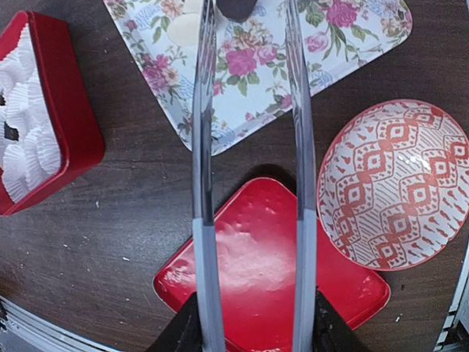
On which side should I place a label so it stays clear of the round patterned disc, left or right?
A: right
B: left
B
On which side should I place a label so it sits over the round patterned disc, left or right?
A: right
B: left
A
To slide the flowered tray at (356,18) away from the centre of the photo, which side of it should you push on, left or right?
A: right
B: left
B
